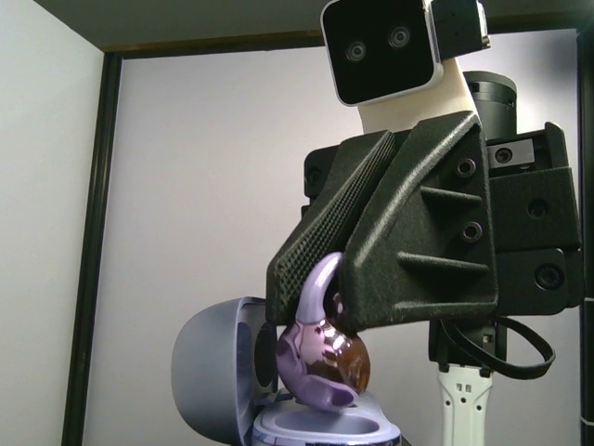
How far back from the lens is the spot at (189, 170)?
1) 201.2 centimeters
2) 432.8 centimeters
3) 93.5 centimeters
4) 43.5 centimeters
3)
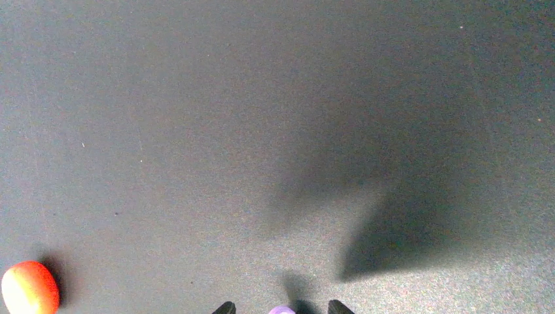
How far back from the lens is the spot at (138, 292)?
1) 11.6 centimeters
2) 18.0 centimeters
2)
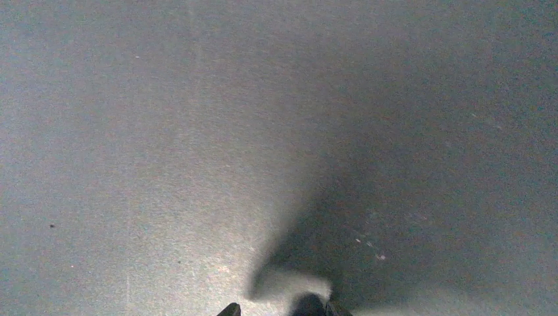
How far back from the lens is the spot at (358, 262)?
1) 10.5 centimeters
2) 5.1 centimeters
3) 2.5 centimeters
1)
